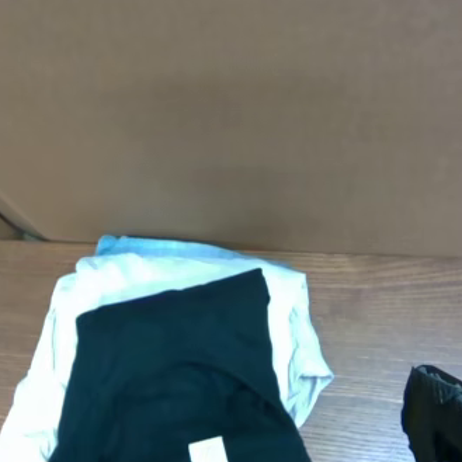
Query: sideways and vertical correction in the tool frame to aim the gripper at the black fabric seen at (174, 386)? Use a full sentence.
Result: In the gripper frame, pointing the fingers straight at the black fabric seen at (174, 386) calls for a shift of 1.2 centimeters to the left and 21.6 centimeters down.
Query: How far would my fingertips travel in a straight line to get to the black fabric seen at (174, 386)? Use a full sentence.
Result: From the end effector fingertips to the black fabric seen at (174, 386) it is 29.8 centimeters.
